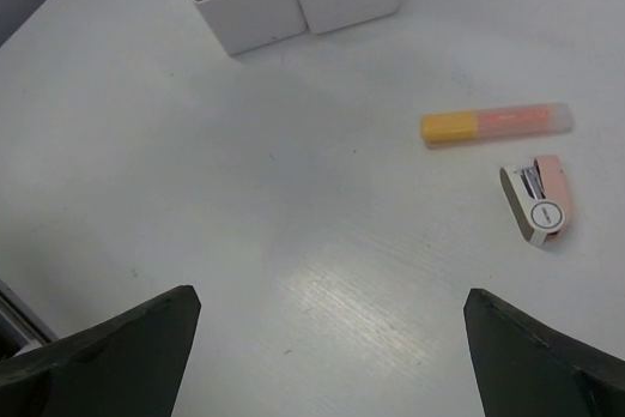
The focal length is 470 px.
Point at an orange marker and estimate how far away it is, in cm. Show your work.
Position in the image: (536, 119)
Opposite edges: (422, 132), (570, 115)
Size in pixels = √((570 - 422)² + (132 - 115)²) = 149 px
Real size ≈ 11.8 cm
Depth = focal length × real size / size in pixels = 470 × 11.8 / 149 = 37.2 cm
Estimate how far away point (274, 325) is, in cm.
36.8
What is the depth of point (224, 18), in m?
0.446
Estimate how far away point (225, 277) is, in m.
0.393
